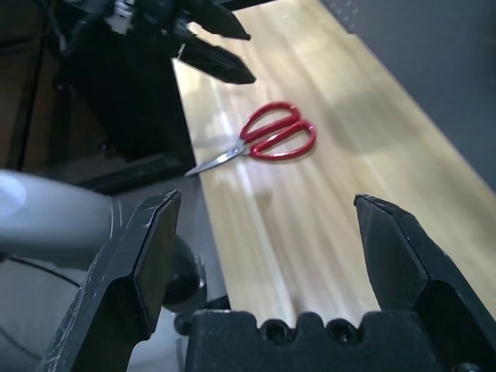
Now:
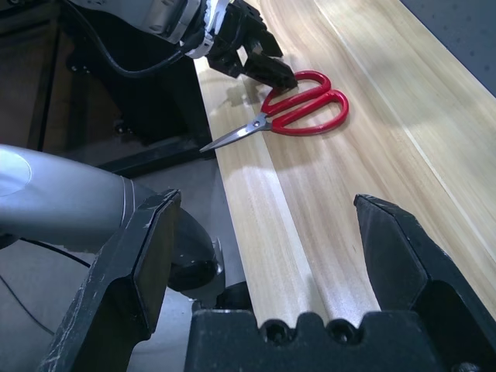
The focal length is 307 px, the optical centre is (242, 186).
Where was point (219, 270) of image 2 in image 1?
[201, 285]
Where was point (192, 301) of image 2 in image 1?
[175, 315]
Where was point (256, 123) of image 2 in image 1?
[236, 149]
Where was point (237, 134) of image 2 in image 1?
[219, 159]
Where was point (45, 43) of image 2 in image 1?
[27, 59]
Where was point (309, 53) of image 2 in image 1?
[283, 86]
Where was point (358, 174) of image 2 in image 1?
[324, 195]
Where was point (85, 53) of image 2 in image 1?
[71, 74]
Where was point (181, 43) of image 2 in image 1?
moved
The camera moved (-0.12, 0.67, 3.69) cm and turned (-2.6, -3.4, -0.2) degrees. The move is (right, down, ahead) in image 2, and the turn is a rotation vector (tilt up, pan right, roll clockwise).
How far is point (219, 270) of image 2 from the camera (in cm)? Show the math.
Same point in image 1: (201, 285)
Lens distortion: small
With the camera's turn undone = (201, 285) rotated by (2.6, 3.4, 0.2) degrees = (220, 269)
Disparity in x = 220 - 219 = 1 px, too small to triangulate
Estimated depth: about 56.0 cm
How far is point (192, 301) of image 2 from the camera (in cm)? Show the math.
Same point in image 1: (175, 315)
Lens distortion: small
With the camera's turn undone = (175, 315) rotated by (2.6, 3.4, 0.2) degrees = (194, 297)
Disparity in y = 297 - 301 = -4 px, too small to triangulate
Estimated depth: about 87.3 cm
